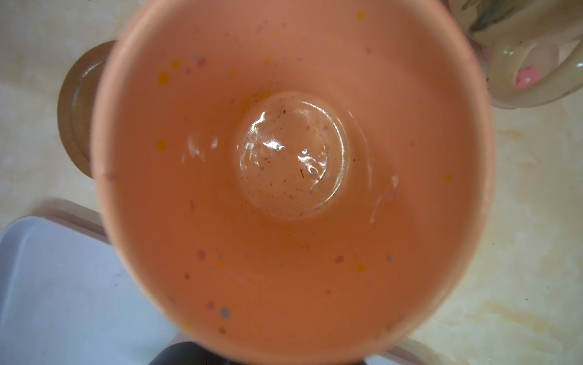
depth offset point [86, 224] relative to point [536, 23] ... 7.2 cm
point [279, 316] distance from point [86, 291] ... 21.3 cm
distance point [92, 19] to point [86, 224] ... 16.4 cm
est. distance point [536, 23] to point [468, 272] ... 15.6 cm
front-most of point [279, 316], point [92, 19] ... point [279, 316]
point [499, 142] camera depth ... 15.8 cm
